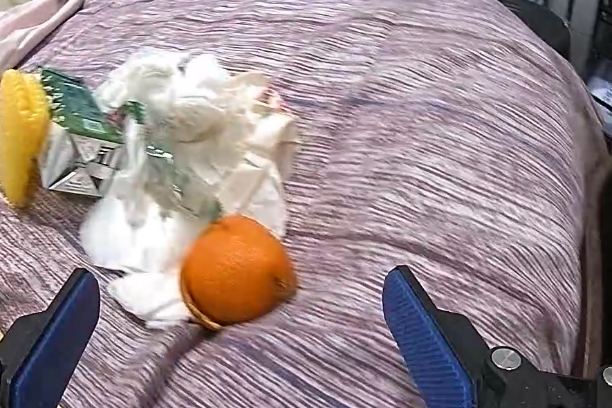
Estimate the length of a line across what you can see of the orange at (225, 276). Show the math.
Actual span ≈ 5.3 cm
Opposite edges: (184, 301), (280, 243)
Span in pixels = √((280 − 184)² + (301 − 243)²) = 112 px
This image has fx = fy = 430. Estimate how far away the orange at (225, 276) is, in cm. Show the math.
Distance = focal length × actual span / span in pixels = 430 × 5.3 / 112 = 20.3 cm
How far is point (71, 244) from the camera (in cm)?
26.8
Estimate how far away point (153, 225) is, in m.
0.24
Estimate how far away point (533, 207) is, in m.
0.16
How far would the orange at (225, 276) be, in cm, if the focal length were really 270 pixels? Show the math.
Distance = focal length × actual span / span in pixels = 270 × 5.3 / 112 = 12.8 cm
